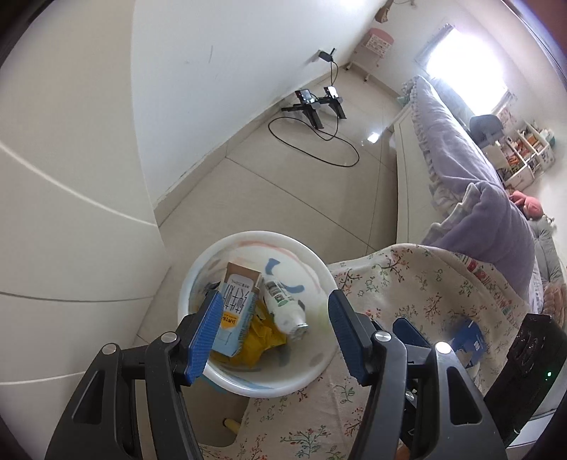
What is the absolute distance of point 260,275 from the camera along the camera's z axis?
29.2 centimetres

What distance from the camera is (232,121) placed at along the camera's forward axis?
59.9 cm

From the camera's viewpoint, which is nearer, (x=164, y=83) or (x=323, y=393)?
(x=323, y=393)

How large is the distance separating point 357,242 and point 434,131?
573 mm

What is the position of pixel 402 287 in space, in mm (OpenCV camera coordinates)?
(191, 75, 289)

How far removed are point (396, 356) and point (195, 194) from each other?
25.88 inches

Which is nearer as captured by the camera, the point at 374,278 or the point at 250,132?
the point at 374,278

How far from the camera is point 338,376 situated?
20.3 cm

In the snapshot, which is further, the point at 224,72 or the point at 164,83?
the point at 224,72

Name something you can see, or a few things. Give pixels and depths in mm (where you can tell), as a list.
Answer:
- white bin (319, 262): 277 mm
- blue box (470, 340)
- looped black cable (319, 149)

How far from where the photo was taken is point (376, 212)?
2.847 feet

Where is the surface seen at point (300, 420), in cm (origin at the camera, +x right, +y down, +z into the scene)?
(2.6, 20.0, 17.6)

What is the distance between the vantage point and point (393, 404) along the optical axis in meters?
0.04

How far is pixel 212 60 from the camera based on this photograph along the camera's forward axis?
1.023ft

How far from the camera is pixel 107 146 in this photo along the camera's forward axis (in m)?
0.13

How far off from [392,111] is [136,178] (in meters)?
2.37

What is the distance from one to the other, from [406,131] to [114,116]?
1.43 metres

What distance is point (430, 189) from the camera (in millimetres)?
538
